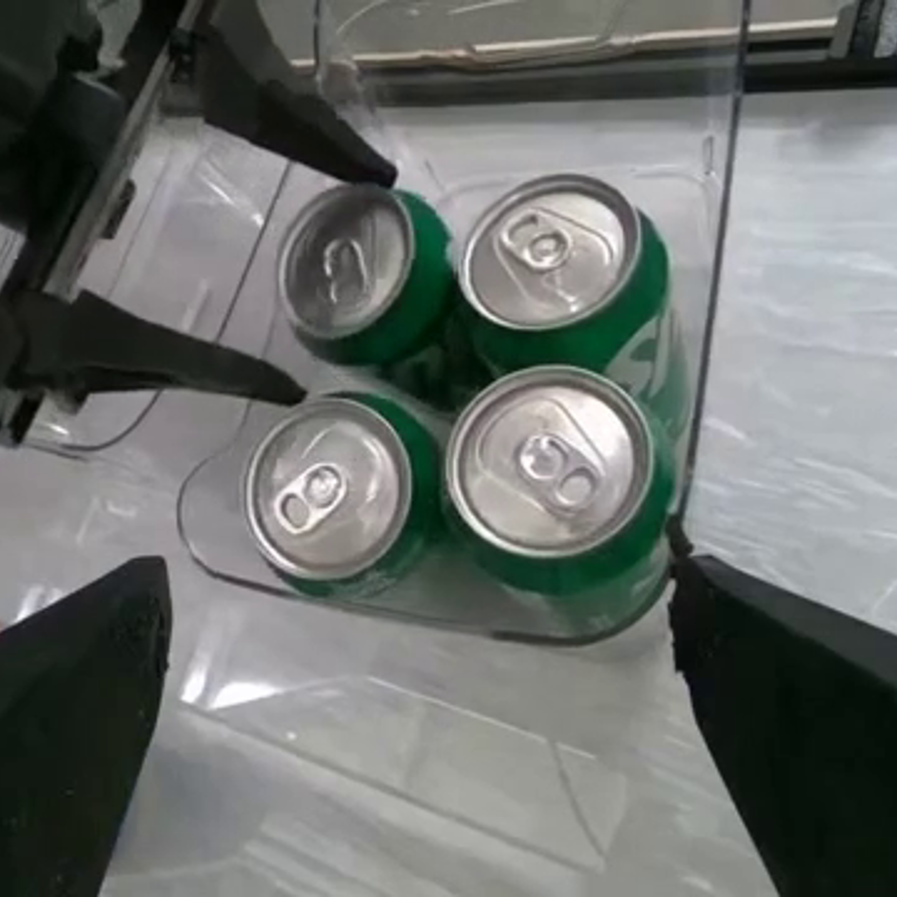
> Is the gripper lined up with the green can located at (322, 549) to within 1.7 centimeters?
no
> Where is the silver-topped can located at (566, 252) left-right relative to the gripper fingers, and how far in cm?
5.2 right
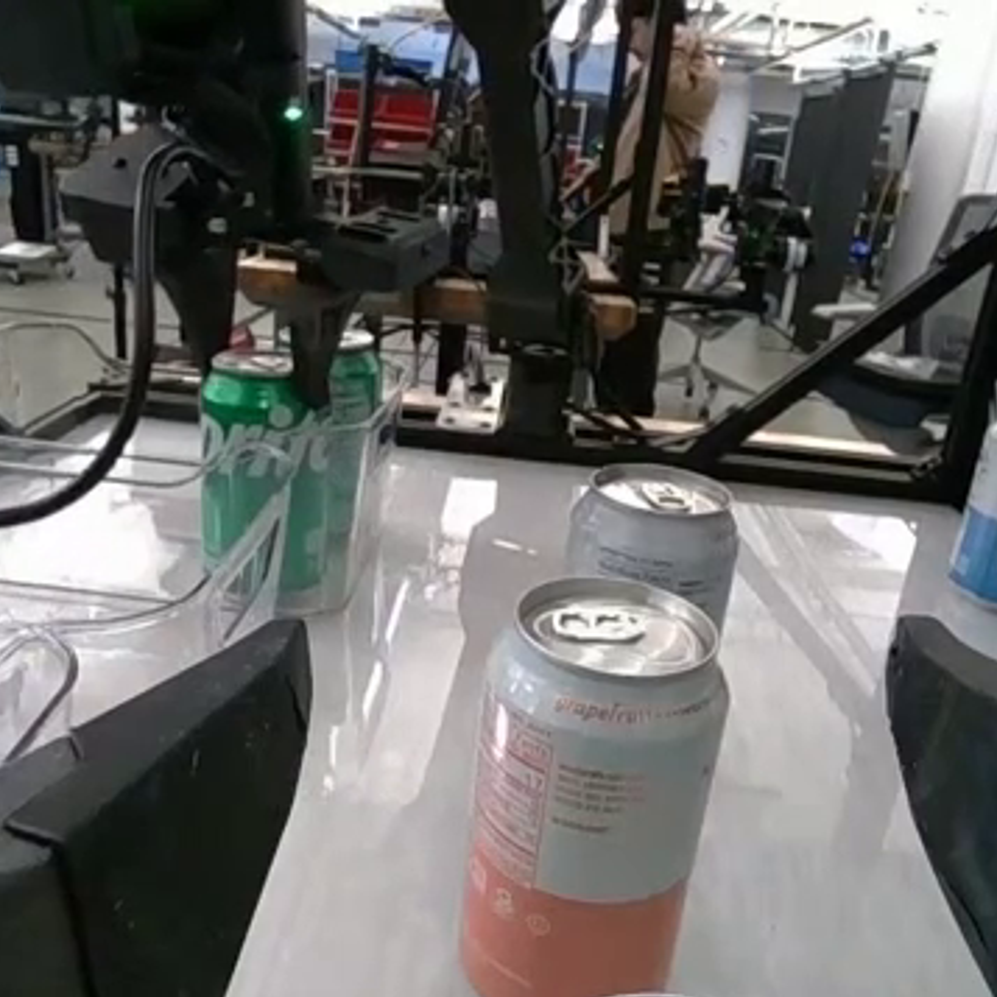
> Where is the silver-topped can located at (654, 526) left-right relative to the gripper fingers, and how far in cm?
3.7 right
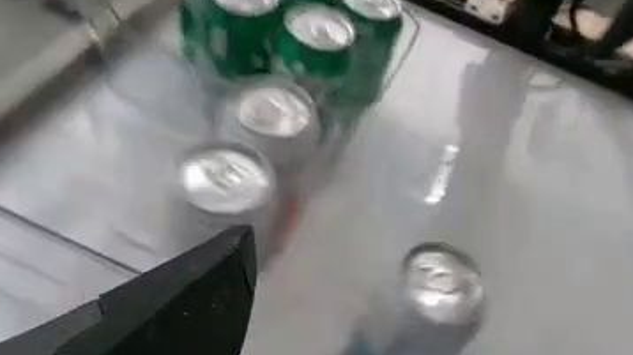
> Where is the green can located at (241, 0) left-right relative to the gripper fingers, and how far in cm?
13.5 left
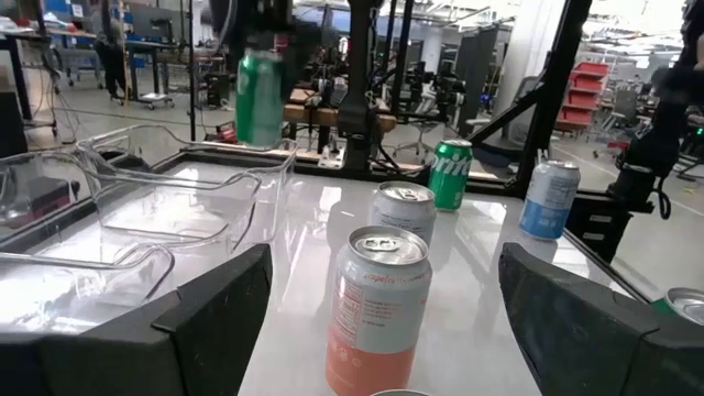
> Where is the silver-topped can located at (402, 204) left-right relative to the gripper fingers, and how far in cm?
3.2 right
